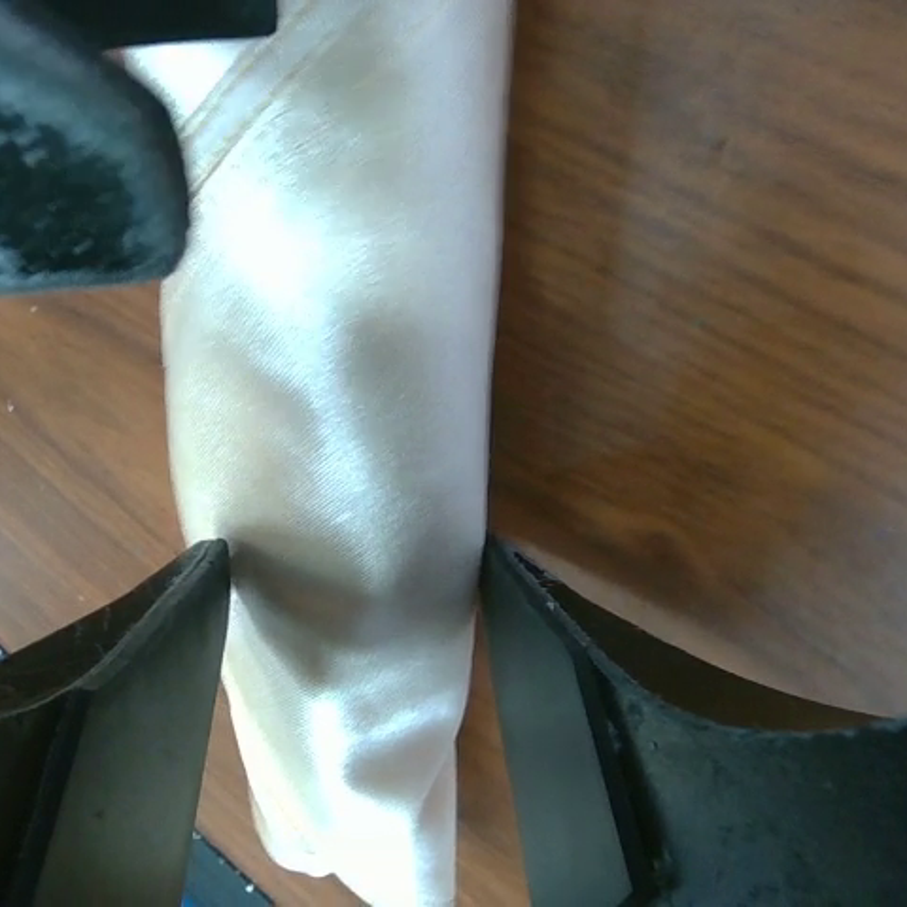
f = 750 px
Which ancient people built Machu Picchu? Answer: The Inca built Machu Picchu.
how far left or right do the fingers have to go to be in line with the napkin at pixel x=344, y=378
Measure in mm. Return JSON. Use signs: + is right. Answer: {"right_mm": -1}
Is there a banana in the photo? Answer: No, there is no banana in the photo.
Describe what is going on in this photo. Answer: A folded piece of shiny, cream-coloured cloth lies on a brown surface with a wood grain. Dark gripper fingers sit on either side of the cloth near the bottom, and another dark part shows at the upper left.
